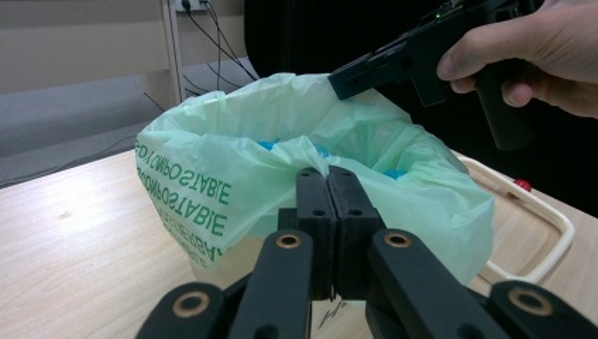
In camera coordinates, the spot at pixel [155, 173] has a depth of 17.1 cm.
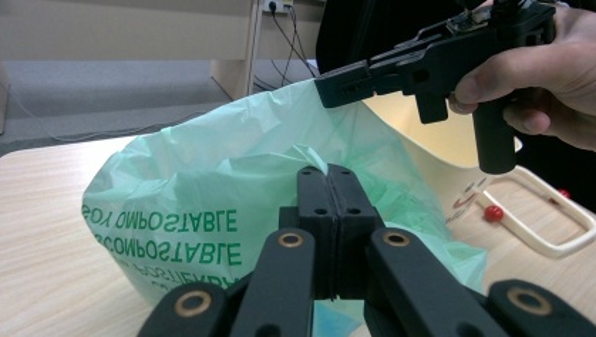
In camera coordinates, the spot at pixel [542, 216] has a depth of 50.2 cm.
